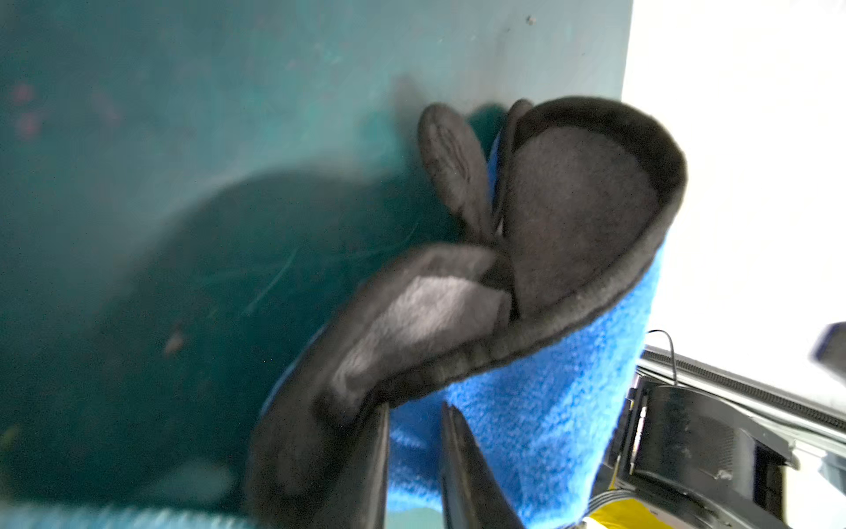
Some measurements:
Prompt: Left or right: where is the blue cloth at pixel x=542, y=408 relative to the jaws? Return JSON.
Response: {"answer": "right"}

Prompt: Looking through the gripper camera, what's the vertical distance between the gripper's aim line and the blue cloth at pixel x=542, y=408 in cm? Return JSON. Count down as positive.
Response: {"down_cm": -0.3}

